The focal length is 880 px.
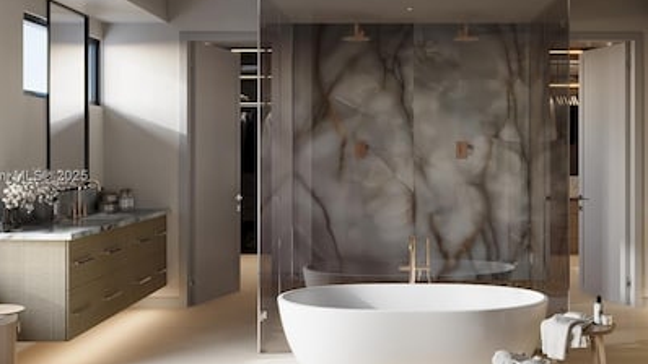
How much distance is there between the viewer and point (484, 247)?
5.55 m

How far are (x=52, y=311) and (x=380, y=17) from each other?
259cm

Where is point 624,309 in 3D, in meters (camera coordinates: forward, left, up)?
(6.87, -2.40, -1.02)

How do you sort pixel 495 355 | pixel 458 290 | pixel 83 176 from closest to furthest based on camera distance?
pixel 495 355
pixel 458 290
pixel 83 176

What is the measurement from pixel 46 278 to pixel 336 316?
1.72 meters

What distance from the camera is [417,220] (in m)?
5.62

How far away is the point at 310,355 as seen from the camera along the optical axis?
456 cm

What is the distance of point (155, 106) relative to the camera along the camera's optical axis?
24.0 feet

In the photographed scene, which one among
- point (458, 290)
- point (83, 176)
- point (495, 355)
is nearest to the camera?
point (495, 355)

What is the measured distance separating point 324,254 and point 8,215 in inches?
74.5

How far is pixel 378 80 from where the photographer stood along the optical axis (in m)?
5.61

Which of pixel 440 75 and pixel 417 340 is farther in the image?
pixel 440 75

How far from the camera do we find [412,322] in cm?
433

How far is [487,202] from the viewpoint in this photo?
5.58m

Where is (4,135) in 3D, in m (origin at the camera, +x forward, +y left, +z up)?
(5.49, 1.92, 0.28)

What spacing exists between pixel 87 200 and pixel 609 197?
4.21 metres

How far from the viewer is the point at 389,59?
5.57 meters

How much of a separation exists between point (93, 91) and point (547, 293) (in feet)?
13.0

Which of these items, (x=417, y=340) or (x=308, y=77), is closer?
(x=417, y=340)

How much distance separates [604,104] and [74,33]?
4285mm

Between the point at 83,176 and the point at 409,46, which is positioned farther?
the point at 83,176

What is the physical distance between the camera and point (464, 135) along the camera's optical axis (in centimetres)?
559

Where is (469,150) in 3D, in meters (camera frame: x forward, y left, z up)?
(5.59, -0.93, 0.20)
